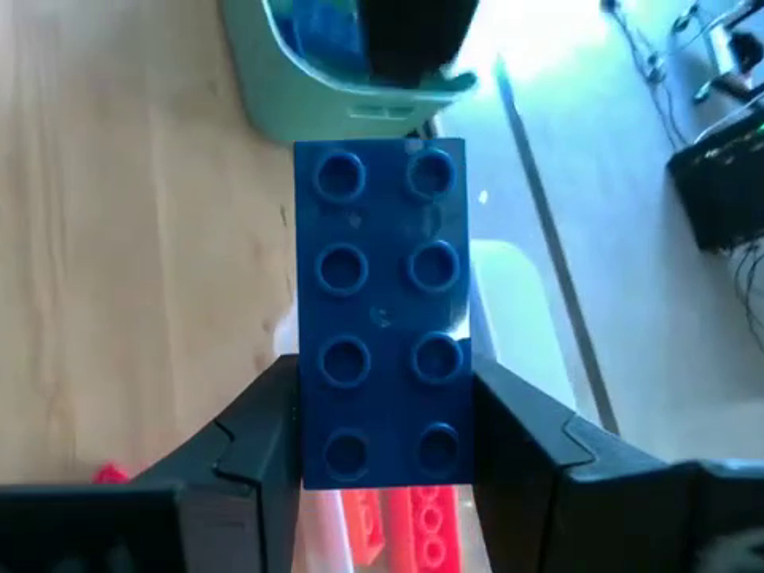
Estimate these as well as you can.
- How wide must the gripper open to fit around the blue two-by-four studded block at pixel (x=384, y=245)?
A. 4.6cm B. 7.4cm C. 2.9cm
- C
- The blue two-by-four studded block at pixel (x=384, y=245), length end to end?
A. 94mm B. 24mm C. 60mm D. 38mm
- C
